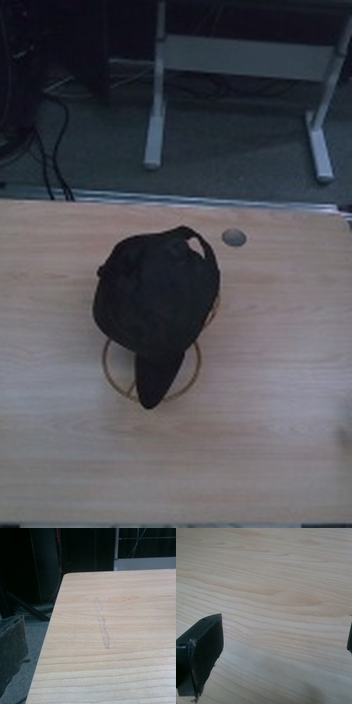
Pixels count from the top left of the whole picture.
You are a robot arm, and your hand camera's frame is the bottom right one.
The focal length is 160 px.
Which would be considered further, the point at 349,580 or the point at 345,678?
the point at 349,580

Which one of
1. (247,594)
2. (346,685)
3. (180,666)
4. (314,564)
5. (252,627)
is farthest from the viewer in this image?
(314,564)

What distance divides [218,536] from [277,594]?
20.5 cm

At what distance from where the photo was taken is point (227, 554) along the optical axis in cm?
26.0

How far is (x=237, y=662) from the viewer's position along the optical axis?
0.134 meters

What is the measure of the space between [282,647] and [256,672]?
1.29 inches

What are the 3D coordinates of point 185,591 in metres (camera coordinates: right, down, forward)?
(-0.096, -0.030, 0.197)

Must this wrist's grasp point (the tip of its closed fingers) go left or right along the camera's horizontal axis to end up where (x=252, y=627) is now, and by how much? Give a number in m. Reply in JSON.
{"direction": "left", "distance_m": 0.024}

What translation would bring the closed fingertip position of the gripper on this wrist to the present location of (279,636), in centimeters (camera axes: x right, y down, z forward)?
(0.2, 1.3, 4.0)

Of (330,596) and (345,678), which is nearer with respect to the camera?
(345,678)

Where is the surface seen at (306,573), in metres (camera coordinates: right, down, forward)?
(0.061, -0.061, 0.224)

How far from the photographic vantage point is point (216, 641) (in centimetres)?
8.6

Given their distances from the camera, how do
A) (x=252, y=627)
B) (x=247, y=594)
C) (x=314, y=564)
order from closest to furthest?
1. (x=252, y=627)
2. (x=247, y=594)
3. (x=314, y=564)

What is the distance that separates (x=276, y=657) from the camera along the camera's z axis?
0.137 m

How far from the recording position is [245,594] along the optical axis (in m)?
0.193

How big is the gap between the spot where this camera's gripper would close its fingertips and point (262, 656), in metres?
0.041

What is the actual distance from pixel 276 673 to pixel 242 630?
0.054 metres

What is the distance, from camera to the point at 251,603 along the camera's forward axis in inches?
7.17

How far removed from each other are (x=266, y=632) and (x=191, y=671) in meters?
0.096

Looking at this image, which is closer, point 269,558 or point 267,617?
point 267,617

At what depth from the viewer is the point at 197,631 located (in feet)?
0.240

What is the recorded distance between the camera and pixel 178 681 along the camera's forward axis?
0.065 m

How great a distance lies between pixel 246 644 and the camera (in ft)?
0.477

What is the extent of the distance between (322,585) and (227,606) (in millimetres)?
123

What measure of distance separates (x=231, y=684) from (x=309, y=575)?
17.1 centimetres

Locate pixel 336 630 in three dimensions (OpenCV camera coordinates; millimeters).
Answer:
(72, 14, 155)

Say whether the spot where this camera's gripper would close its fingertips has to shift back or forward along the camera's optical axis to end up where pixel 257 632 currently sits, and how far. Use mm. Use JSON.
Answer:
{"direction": "forward", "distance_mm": 43}
